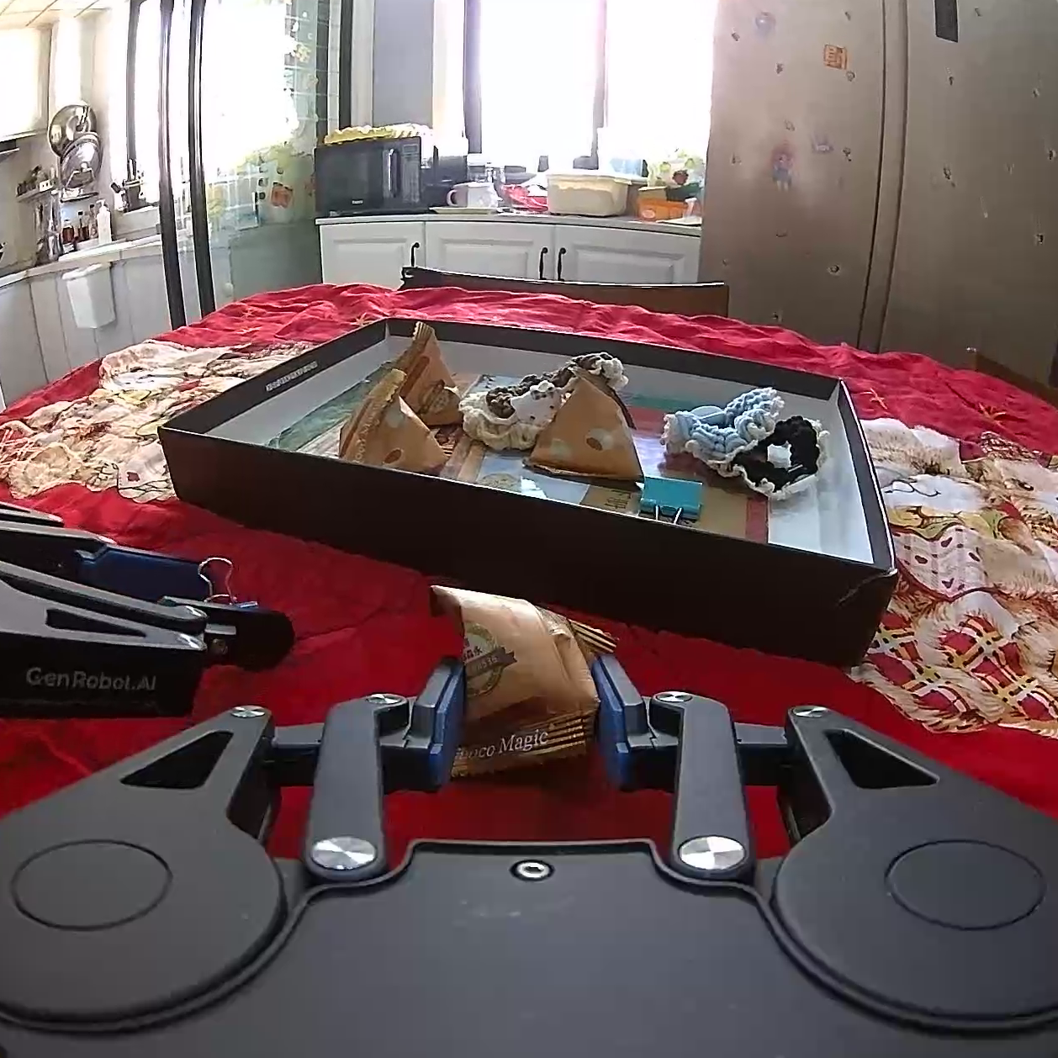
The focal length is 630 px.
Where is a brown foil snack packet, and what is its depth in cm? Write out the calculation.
Position in the image: (429, 389)
Endpoints: (410, 344), (443, 425)
Size in pixels = √((443 − 410)² + (425 − 344)²) = 87 px
Physical size ≈ 4.8 cm
Distance = focal length × physical size / size in pixels = 630 × 4.8 / 87 = 34.8 cm
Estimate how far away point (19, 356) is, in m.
2.608
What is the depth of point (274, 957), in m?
0.040
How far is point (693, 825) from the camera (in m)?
0.061
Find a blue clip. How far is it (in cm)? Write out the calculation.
Position in the image: (676, 495)
Endpoints: (641, 497), (700, 504)
Size in pixels = √((700 − 641)² + (504 − 497)²) = 59 px
Physical size ≈ 2.6 cm
Distance = focal length × physical size / size in pixels = 630 × 2.6 / 59 = 27.8 cm
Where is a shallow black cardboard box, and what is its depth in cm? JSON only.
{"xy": [793, 601], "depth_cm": 18.7}
